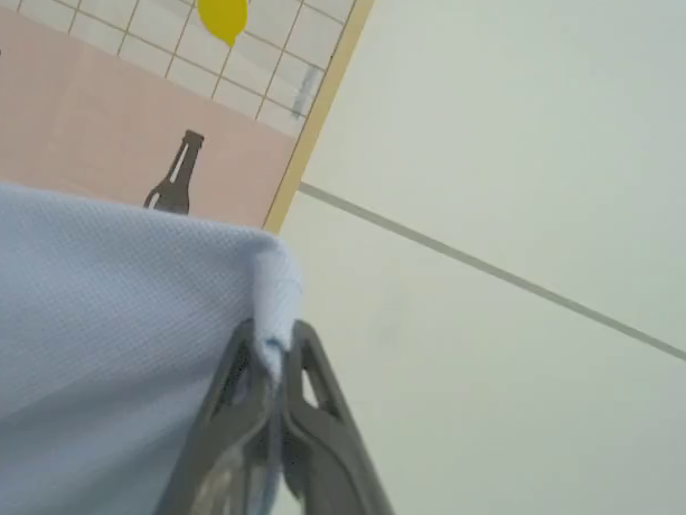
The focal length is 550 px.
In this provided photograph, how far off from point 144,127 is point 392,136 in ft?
1.339

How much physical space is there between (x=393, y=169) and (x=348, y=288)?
18.9 centimetres

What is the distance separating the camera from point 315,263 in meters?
0.819

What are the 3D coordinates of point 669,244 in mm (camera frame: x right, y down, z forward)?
(550, -20, 1026)

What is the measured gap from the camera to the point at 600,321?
1.004m

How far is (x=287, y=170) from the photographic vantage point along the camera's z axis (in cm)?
59.3

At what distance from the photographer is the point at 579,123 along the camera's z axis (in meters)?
0.939

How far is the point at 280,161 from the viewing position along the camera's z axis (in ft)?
1.939

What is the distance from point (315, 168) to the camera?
805mm

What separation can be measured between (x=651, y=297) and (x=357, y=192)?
1.857 ft

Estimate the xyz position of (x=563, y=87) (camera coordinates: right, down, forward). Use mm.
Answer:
(336, -261, 921)

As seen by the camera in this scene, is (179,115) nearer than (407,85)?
Yes

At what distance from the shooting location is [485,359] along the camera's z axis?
0.944 meters

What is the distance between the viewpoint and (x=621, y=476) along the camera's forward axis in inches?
42.03

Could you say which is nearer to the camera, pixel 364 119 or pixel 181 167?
pixel 181 167

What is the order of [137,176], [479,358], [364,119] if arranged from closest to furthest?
1. [137,176]
2. [364,119]
3. [479,358]

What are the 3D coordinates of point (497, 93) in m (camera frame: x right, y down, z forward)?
(0.229, -0.247, 0.888)

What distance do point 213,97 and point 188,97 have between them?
0.082 ft

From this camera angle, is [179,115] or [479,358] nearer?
[179,115]

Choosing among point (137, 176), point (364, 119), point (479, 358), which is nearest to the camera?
point (137, 176)

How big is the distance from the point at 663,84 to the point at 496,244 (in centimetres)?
37.8

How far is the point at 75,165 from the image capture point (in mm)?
526

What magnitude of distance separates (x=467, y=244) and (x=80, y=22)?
63.3 centimetres
